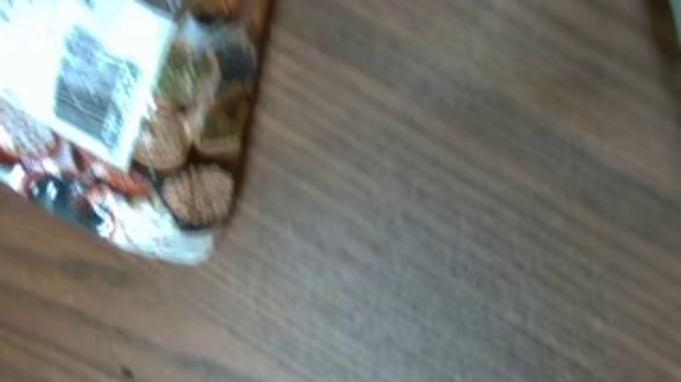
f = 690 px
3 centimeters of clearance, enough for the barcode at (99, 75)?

Yep

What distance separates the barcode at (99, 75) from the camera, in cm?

About 13.2 centimeters

